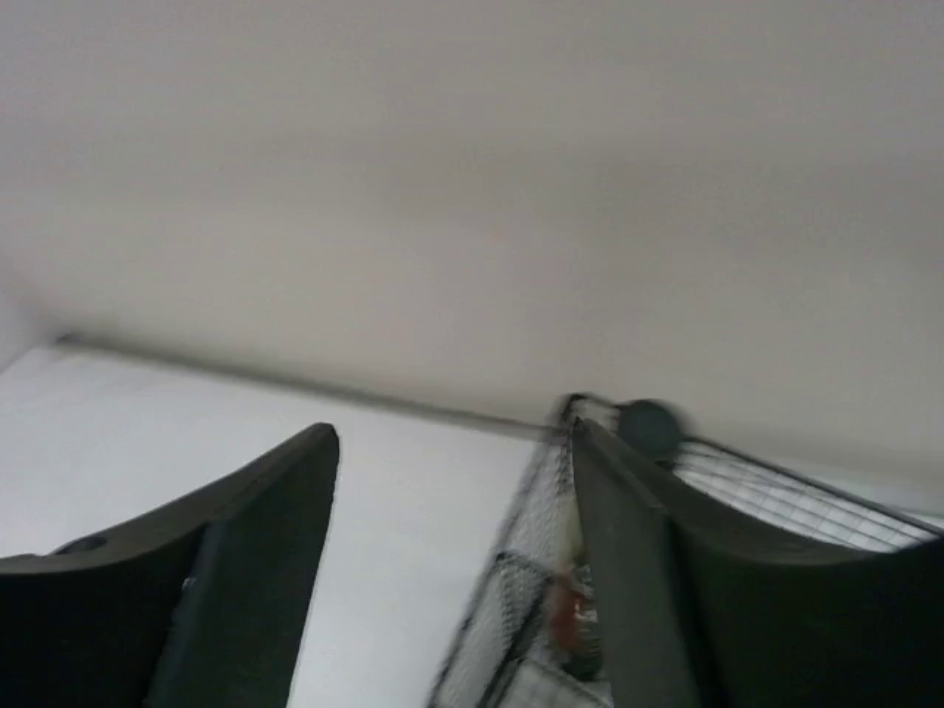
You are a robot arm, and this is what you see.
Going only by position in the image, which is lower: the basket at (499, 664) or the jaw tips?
the basket at (499, 664)
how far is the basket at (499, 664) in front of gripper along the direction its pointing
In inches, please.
about 0.8 in
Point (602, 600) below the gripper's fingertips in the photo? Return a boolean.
true
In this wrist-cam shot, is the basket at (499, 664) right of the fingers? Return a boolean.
true
